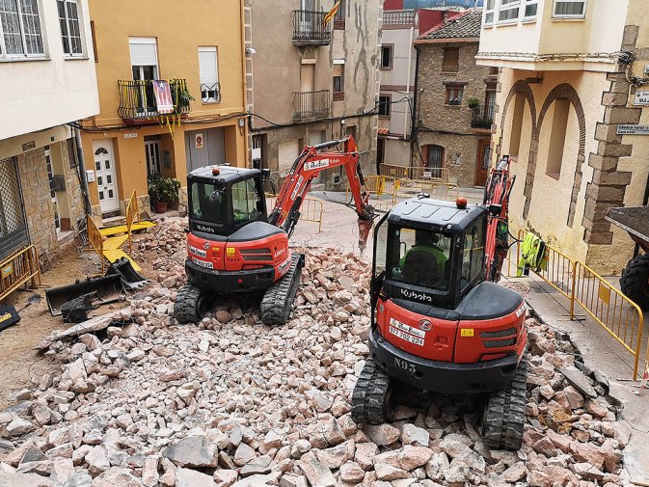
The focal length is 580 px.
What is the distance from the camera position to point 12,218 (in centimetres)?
1183

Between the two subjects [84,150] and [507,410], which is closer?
[507,410]

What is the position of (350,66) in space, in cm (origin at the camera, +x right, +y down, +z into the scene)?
(113, -777, 2545)

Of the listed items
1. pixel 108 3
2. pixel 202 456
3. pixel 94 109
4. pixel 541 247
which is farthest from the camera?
pixel 108 3

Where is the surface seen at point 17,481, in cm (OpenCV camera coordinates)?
(-295, 229, 553)

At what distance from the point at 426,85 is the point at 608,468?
25.8 m

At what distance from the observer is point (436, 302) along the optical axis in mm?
6337

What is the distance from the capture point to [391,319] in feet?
21.4

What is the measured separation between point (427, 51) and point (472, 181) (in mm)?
6873

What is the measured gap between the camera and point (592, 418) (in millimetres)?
6729

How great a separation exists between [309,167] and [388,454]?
6385mm

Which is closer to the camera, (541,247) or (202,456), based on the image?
(202,456)

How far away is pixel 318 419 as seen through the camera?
22.2 ft

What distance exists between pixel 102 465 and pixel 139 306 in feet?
15.0

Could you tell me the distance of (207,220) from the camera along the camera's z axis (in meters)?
9.81

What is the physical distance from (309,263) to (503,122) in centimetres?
776

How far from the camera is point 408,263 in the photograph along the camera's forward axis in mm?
6504

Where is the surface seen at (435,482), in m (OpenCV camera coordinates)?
(1.11, 2.40, 5.85)

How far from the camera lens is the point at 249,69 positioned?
20.2 m

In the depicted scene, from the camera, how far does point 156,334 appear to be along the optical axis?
9278mm

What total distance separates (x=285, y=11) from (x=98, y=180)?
9808 mm

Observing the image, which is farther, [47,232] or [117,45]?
[117,45]

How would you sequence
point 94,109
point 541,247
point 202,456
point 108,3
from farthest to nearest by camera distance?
1. point 108,3
2. point 94,109
3. point 541,247
4. point 202,456
